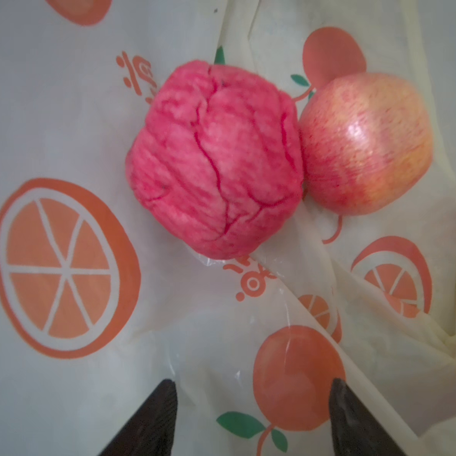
Input: How much jaw opening does the pink wrinkly fruit at (218, 167) require?
[A] 0.107 meters [B] 0.028 meters [C] 0.044 meters [D] 0.068 meters
Output: D
Input: What depth would a depth sensor at the camera report for the pink wrinkly fruit at (218, 167)?
[A] 0.094 meters [B] 0.368 meters [C] 0.233 meters [D] 0.148 meters
Output: A
Input: How far into the scene is the pale red round fruit at (367, 143), counting from the camera?
[A] 0.225 meters [B] 0.057 meters [C] 0.114 meters [D] 0.029 meters
Output: C
